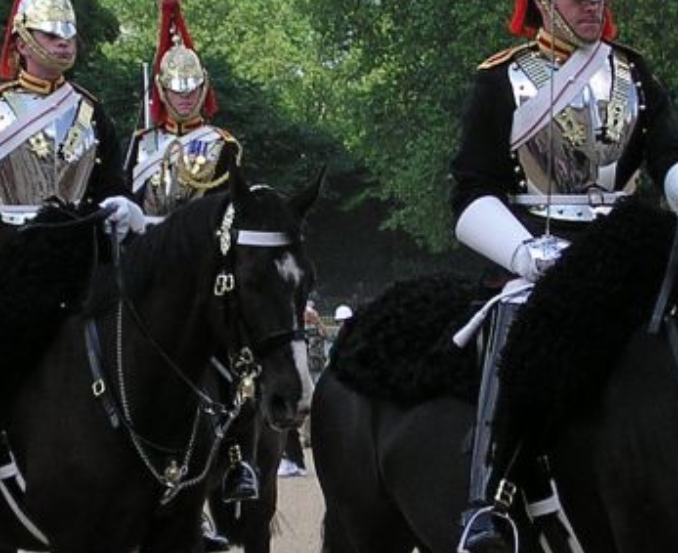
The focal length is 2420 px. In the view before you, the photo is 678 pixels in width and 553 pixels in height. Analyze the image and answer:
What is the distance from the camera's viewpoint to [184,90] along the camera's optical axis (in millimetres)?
12916

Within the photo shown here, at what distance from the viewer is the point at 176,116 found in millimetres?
12886

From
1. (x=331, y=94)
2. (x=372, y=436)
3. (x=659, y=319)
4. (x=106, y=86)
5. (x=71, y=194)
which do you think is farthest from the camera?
(x=331, y=94)

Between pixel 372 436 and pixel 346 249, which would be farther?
pixel 346 249

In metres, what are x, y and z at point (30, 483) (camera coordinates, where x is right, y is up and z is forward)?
(-1.07, -0.72, 8.40)

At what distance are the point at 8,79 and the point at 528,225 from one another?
330 centimetres

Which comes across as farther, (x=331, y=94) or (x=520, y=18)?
(x=331, y=94)

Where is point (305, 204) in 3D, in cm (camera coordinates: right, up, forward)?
(-11, 24, 800)

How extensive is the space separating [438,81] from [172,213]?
1531 inches

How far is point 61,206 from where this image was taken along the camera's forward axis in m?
9.07

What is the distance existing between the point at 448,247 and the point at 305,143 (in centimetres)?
1069

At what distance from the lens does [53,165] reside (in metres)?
9.48

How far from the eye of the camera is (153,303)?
8.21 meters

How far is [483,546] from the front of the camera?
645cm

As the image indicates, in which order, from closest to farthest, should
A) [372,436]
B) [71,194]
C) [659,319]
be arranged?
[659,319]
[372,436]
[71,194]

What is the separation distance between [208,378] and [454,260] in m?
57.9

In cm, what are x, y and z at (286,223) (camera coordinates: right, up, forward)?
(-17, 17, 780)

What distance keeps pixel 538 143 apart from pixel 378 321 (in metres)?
0.77

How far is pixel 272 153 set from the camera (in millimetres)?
66333

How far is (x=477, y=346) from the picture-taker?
7023mm

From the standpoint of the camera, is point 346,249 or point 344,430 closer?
point 344,430

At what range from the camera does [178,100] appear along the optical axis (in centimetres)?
1288

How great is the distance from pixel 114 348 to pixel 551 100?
193 cm
